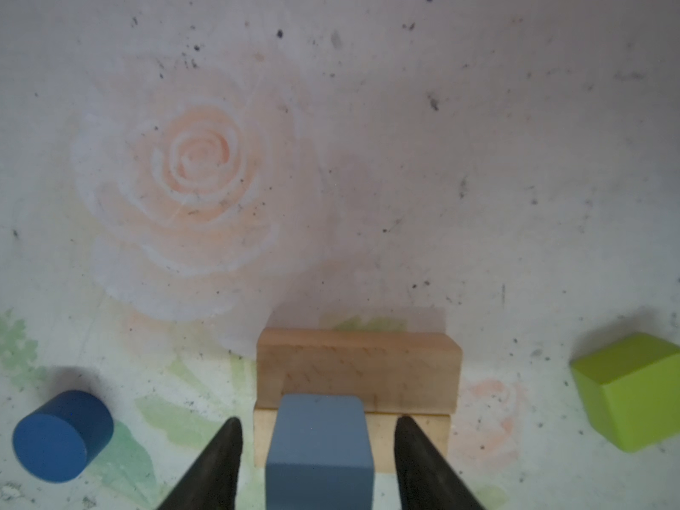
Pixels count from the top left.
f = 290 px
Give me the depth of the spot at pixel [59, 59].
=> 98 millimeters
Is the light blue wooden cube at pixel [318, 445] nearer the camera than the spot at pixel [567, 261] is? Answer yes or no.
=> yes
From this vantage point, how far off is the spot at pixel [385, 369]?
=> 104 millimeters
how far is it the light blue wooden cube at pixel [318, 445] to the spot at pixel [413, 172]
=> 91 millimeters
